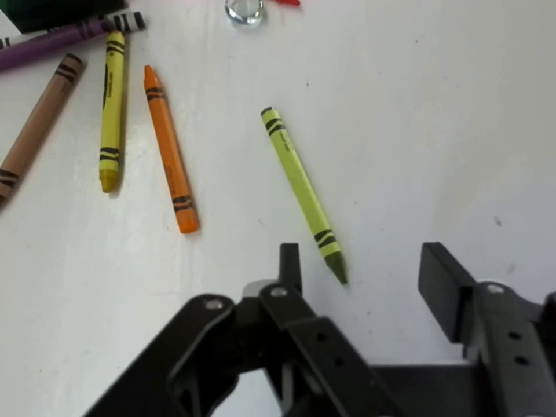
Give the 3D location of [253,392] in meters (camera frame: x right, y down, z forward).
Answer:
(-0.010, 0.077, 0.177)

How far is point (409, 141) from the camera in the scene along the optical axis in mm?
210

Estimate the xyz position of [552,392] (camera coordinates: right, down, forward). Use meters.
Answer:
(0.049, 0.033, 0.075)

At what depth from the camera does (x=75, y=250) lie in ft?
0.644

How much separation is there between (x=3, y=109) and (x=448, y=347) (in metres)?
0.242

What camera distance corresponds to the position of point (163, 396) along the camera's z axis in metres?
0.085

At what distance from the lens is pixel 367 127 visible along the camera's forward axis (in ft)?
0.699

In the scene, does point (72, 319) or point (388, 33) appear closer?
point (72, 319)

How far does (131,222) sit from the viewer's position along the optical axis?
0.200 m

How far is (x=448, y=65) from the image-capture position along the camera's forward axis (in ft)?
0.733

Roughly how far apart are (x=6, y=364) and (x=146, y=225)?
8.1cm

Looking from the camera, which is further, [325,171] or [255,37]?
[255,37]

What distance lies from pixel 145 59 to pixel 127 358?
15.0 cm

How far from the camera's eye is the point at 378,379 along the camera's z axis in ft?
0.260

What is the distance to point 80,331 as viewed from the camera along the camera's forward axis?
18.5 cm

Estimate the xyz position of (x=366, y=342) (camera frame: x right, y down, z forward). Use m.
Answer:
(0.038, 0.058, 0.182)

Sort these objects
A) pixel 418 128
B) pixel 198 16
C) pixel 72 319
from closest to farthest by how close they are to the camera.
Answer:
pixel 72 319
pixel 418 128
pixel 198 16

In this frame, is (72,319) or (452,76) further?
(452,76)

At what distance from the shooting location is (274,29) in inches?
9.12

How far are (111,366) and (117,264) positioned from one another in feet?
0.143

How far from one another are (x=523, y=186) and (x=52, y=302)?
22.4 cm

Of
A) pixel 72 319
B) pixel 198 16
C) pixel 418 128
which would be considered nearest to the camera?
pixel 72 319

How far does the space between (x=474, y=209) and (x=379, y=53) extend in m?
0.095
